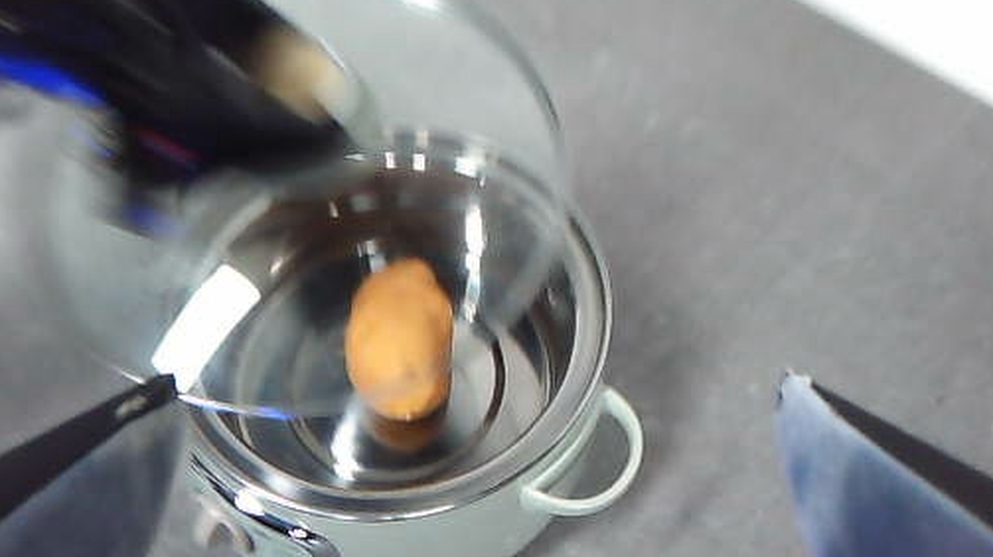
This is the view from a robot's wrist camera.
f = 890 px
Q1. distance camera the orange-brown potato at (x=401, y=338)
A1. 49.1 centimeters

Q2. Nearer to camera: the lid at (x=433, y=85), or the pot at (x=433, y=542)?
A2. the pot

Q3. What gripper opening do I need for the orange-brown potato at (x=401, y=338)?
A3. 5.9 centimeters

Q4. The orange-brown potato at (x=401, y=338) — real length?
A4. 9.1 centimeters

